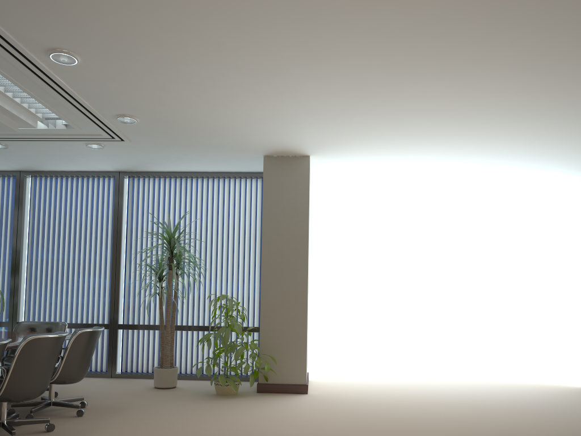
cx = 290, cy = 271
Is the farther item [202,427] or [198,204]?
[198,204]

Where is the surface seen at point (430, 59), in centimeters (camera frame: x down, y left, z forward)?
(-164, -109, 387)

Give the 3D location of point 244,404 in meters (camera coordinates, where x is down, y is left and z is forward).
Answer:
(1.49, 0.51, 5.58)

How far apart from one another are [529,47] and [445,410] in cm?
364

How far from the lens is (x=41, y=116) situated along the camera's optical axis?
5.29 metres

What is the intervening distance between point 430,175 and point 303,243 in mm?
2367

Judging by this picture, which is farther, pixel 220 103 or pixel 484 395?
pixel 484 395

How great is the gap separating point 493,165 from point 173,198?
4.56m

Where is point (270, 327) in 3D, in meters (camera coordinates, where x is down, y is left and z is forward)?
(0.72, 0.25, 6.36)

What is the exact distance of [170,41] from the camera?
3666 mm

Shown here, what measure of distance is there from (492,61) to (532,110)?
1.25 metres

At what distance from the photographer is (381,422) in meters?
4.85

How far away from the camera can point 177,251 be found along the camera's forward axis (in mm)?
6226

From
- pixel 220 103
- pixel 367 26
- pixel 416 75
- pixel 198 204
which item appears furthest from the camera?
pixel 198 204

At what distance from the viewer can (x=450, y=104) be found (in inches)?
187

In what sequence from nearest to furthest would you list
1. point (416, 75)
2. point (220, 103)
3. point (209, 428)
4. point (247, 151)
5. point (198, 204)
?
point (416, 75)
point (209, 428)
point (220, 103)
point (247, 151)
point (198, 204)

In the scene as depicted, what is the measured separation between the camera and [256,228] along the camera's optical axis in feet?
24.4

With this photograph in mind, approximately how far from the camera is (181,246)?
22.1 ft

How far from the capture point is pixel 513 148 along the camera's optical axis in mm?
6019

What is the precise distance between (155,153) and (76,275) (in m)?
2.37

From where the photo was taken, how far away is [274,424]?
185 inches

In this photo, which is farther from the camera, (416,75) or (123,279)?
(123,279)

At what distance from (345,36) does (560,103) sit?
2.40m
